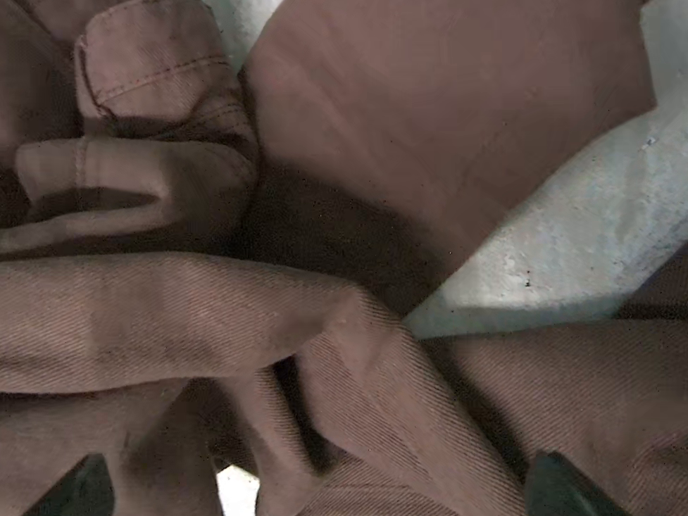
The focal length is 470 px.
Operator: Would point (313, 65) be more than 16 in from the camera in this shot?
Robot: No.
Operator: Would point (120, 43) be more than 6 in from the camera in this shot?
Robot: Yes.
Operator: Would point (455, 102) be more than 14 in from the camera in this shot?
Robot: No.
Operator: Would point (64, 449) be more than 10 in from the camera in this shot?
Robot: No.
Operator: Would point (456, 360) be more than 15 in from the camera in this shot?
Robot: No.
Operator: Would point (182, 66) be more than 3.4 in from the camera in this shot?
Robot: Yes.
